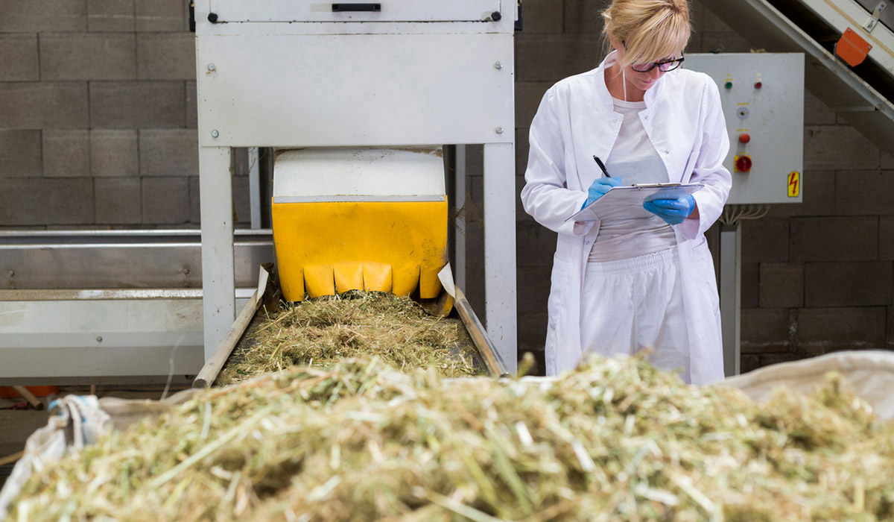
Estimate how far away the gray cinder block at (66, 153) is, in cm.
391.2
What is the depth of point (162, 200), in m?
3.969
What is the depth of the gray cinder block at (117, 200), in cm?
395.9
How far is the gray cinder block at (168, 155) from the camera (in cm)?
393.8
